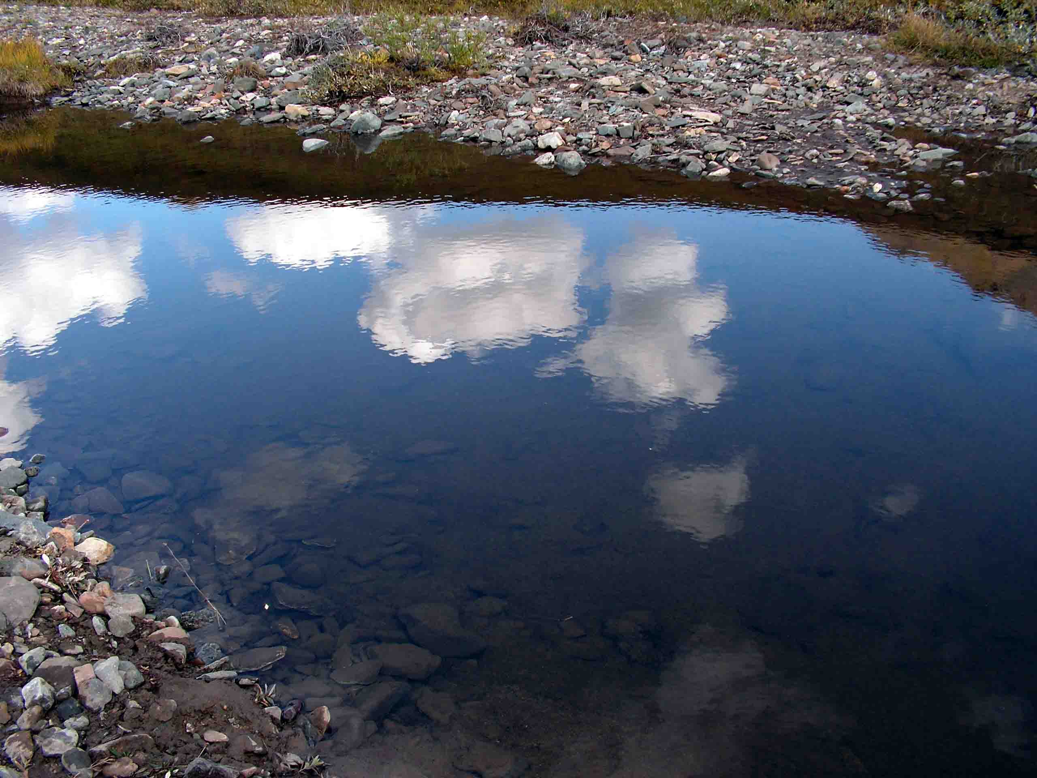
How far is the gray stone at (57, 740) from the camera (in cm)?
298.0
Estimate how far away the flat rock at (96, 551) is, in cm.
433.2
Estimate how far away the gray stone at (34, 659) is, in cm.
334.6
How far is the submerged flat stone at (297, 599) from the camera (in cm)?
407.4
